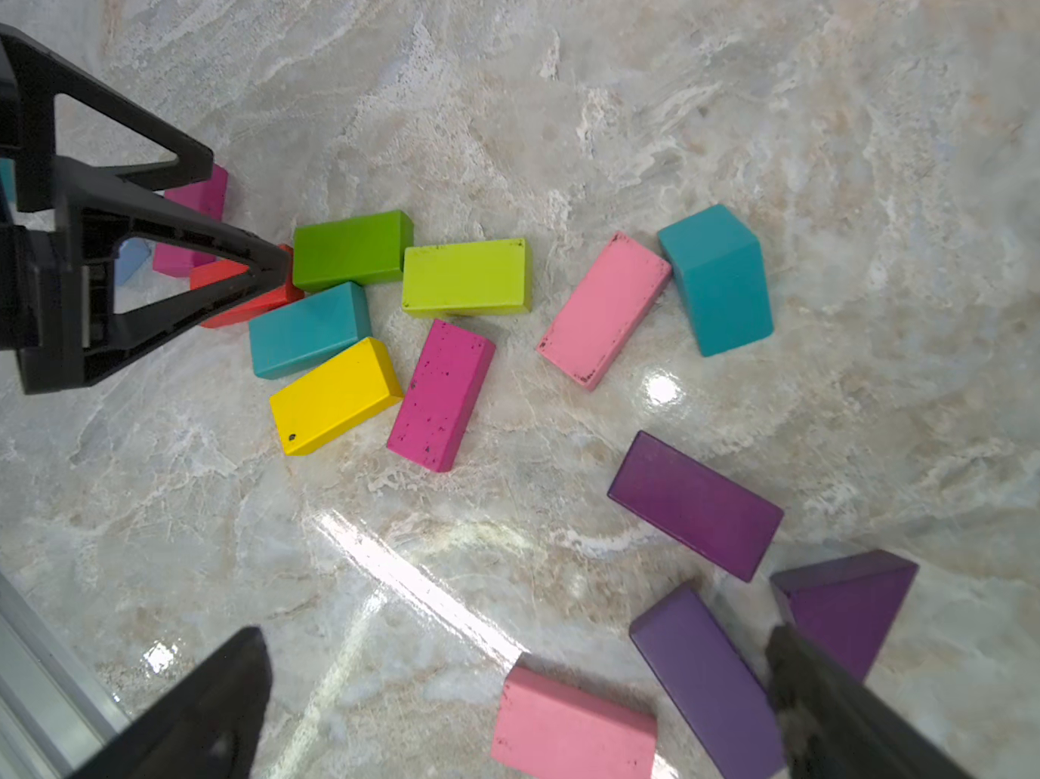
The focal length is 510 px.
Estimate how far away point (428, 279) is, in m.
0.240
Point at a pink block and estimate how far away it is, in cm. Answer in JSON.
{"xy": [573, 742], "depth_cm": 19.2}
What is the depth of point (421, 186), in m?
0.263
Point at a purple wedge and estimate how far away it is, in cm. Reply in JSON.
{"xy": [853, 610], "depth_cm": 16.5}
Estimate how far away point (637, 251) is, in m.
0.216
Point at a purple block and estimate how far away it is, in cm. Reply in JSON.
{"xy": [703, 687], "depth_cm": 18.5}
